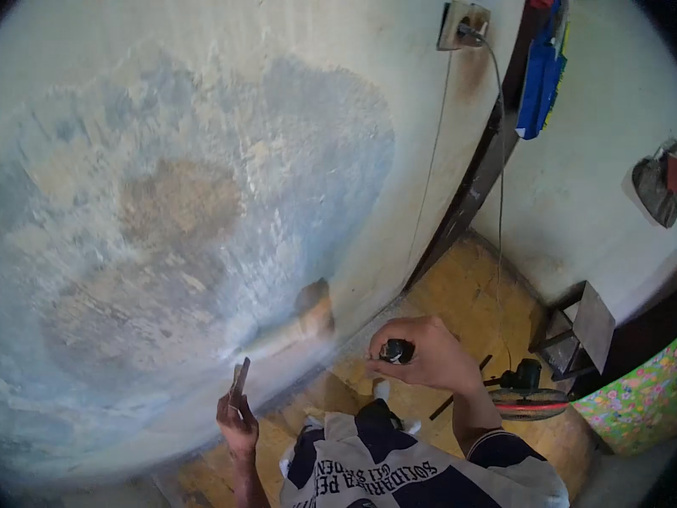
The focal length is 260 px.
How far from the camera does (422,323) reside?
0.260m

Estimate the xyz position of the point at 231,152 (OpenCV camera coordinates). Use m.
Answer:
(-0.087, -0.084, 0.189)

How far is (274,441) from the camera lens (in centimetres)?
122.2

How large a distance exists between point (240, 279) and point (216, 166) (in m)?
0.175

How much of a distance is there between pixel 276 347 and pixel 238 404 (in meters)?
0.274

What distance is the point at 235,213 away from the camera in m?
0.242

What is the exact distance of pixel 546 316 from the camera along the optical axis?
1.468m

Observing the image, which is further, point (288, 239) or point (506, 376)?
point (506, 376)

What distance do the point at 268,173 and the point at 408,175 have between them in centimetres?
31.9

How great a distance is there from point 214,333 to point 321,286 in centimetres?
25.2

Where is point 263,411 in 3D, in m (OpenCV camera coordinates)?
(-0.424, 0.911, 1.260)

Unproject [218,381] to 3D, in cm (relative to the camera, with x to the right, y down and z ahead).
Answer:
(-28.4, 30.5, 52.0)

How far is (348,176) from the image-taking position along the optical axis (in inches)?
13.25

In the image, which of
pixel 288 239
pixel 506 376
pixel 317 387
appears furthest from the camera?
pixel 317 387

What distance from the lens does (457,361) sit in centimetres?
26.6

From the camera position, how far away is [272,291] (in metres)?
0.409

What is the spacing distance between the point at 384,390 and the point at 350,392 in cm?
20.2

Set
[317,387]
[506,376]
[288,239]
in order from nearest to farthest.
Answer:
[288,239]
[506,376]
[317,387]

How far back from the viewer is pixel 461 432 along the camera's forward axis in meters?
0.339

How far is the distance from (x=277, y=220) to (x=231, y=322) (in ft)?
0.653

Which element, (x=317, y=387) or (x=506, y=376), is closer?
(x=506, y=376)

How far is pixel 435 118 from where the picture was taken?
0.385 m
